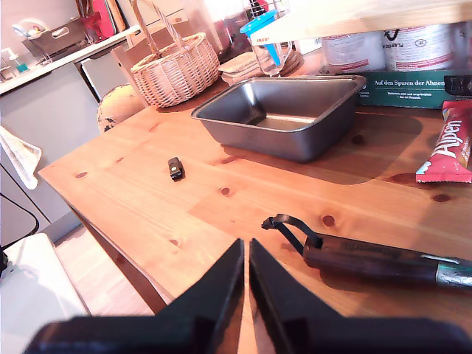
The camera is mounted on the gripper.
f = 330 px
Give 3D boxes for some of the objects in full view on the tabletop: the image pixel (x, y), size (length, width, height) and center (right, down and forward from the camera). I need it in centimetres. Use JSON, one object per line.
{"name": "dark wooden handle", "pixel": [335, 254], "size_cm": [9.6, 2.2, 3.1], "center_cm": [10.4, 7.1, 26.8]}

